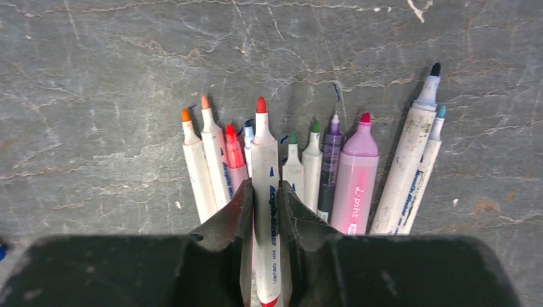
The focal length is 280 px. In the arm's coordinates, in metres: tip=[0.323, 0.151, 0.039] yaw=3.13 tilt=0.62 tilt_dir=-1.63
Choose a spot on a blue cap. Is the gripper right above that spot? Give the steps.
Blue cap: pixel (442, 109)
Where the gripper would land: (267, 185)
Error right in the picture ≈ 0.106 m
Error up in the picture ≈ 0.038 m
Picture right, in the arm's axes = (cos(yaw), sin(yaw)) = (cos(3.13), sin(3.13)) = (-1.000, 0.012)
Picture up, in the arm's axes = (-sin(yaw), cos(yaw)) = (-0.012, -1.000)
Move = error right × picture right + error up × picture up = 0.106 × (-1.000, 0.012) + 0.038 × (-0.012, -1.000) = (-0.106, -0.037) m
Goal = tip + move = (0.323, 0.151) + (-0.106, -0.037) = (0.217, 0.114) m
Distance to move = √((-0.106)² + (-0.037)²) = 0.112 m
Lined up (within 0.02 m)? 0.112 ≥ 0.02, so no
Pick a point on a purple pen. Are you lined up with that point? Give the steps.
Purple pen: pixel (332, 137)
Where the gripper would land: (267, 185)
Error right in the picture ≈ 0.040 m
Error up in the picture ≈ 0.020 m
Picture right, in the arm's axes = (cos(yaw), sin(yaw)) = (cos(3.13), sin(3.13)) = (-1.000, 0.012)
Picture up, in the arm's axes = (-sin(yaw), cos(yaw)) = (-0.012, -1.000)
Move = error right × picture right + error up × picture up = 0.040 × (-1.000, 0.012) + 0.020 × (-0.012, -1.000) = (-0.040, -0.020) m
Goal = tip + move = (0.323, 0.151) + (-0.040, -0.020) = (0.283, 0.131) m
Distance to move = √((-0.040)² + (-0.020)²) = 0.045 m
Lined up (within 0.02 m)? 0.045 ≥ 0.02, so no
